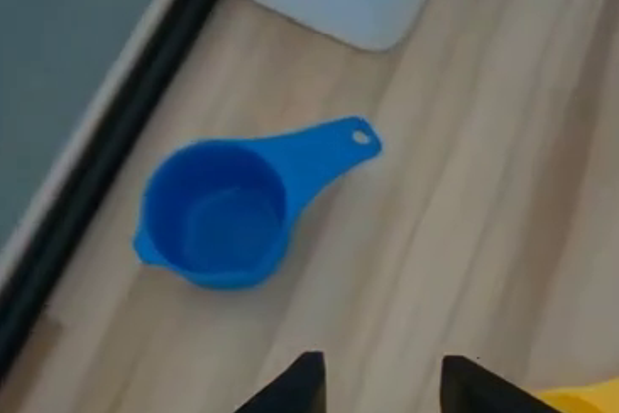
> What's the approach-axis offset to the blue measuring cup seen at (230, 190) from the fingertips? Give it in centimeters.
23.9 cm
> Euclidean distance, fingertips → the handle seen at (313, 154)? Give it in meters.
0.216 m
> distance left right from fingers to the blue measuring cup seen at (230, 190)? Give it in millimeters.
Left 81 mm
